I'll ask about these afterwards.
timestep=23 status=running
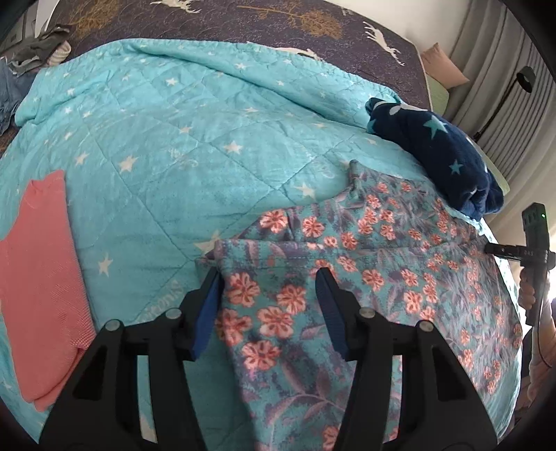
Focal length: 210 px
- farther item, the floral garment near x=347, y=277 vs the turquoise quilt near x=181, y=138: the turquoise quilt
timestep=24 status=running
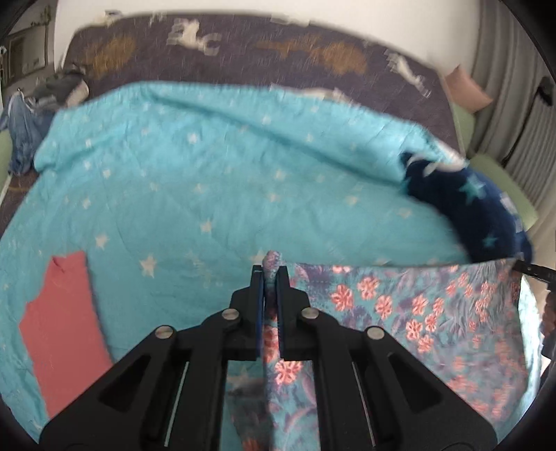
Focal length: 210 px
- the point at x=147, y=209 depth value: 26.8 cm
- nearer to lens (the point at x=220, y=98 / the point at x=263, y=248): the point at x=263, y=248
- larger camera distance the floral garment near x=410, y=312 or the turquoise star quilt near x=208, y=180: the turquoise star quilt
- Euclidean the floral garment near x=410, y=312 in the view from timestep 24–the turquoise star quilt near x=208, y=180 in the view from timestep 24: 33.6 cm
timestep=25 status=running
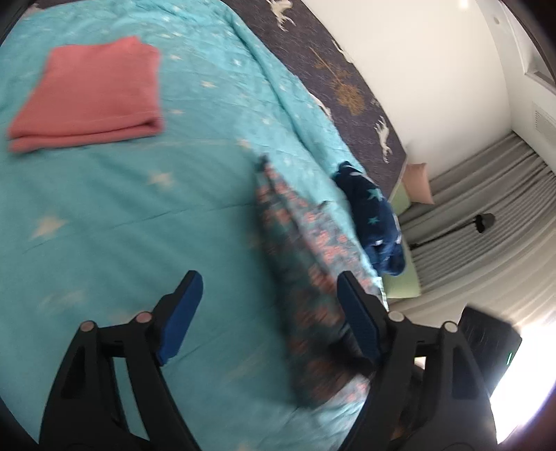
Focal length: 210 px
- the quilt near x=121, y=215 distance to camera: 12.5 cm
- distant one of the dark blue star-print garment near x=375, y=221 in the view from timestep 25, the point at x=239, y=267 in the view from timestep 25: the dark blue star-print garment near x=375, y=221 in the view from timestep 25
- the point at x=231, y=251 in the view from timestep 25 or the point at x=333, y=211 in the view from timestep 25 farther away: the point at x=333, y=211 in the view from timestep 25
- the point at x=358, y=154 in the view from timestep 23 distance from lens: 27.3 cm
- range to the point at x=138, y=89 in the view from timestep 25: 18.7 cm
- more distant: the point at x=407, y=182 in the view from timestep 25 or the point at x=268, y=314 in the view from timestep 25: the point at x=407, y=182 in the view from timestep 25
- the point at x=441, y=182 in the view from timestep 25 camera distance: 138.4 cm
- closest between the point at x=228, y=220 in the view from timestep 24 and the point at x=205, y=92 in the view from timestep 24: the point at x=228, y=220 in the view from timestep 24
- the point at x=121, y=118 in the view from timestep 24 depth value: 44.9 cm
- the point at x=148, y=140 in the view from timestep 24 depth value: 42.7 cm
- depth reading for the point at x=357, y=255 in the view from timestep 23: 15.2 cm
